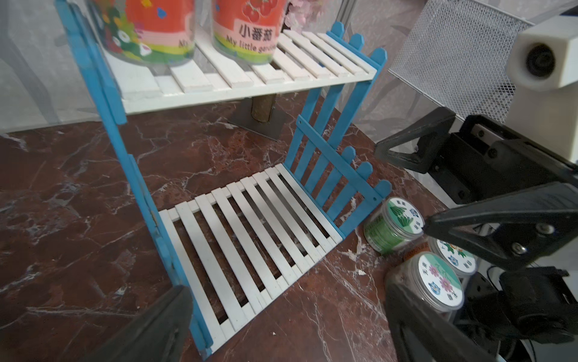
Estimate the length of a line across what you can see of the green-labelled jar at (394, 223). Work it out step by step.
Real span: about 11.5 cm
Edges: (369, 243), (415, 208)
Span in pixels = sqrt((415 - 369)^2 + (243 - 208)^2) = 58 px
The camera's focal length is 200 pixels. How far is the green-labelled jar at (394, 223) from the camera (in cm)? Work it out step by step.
Distance = focal length * real span / span in pixels = 200 * 11.5 / 58 = 39.7 cm
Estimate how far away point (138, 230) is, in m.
0.33
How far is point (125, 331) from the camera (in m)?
0.07
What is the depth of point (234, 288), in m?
0.31
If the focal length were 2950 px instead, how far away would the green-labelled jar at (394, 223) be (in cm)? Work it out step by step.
Distance = focal length * real span / span in pixels = 2950 * 11.5 / 58 = 584.9 cm
